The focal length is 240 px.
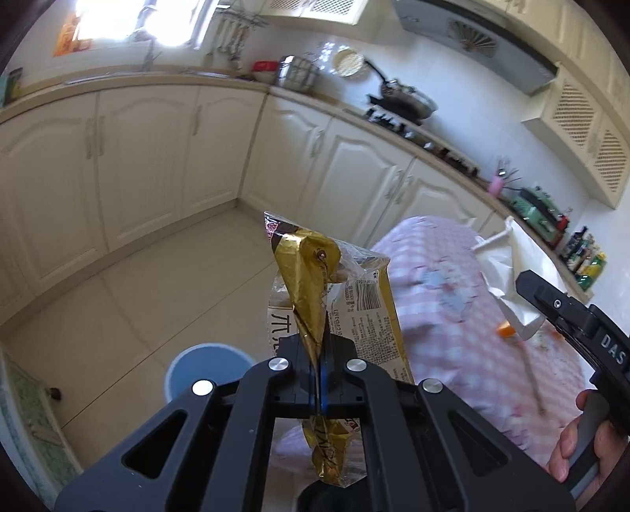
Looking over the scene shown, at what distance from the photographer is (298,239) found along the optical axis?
0.100 m

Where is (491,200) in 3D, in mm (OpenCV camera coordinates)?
(720, -227, 776)

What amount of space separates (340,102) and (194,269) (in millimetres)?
1347

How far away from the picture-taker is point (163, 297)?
2.732 ft

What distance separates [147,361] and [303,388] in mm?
842

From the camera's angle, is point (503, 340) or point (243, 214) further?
point (243, 214)

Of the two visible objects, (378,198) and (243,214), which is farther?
(243,214)

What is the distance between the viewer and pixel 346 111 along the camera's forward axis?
95.8 centimetres

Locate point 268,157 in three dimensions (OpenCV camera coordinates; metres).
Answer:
(-0.247, -0.525, 1.209)

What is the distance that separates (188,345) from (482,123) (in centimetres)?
184.9

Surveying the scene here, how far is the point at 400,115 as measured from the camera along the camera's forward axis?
38.59 inches

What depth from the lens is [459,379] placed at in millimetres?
175

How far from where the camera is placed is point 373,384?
0.067 meters

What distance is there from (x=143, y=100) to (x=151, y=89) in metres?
0.043

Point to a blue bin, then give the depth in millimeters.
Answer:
(197, 364), 551 millimeters

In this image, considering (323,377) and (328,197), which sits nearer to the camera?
(323,377)

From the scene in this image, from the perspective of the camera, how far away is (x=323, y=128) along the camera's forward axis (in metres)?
1.003

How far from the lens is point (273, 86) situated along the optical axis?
3.285 ft
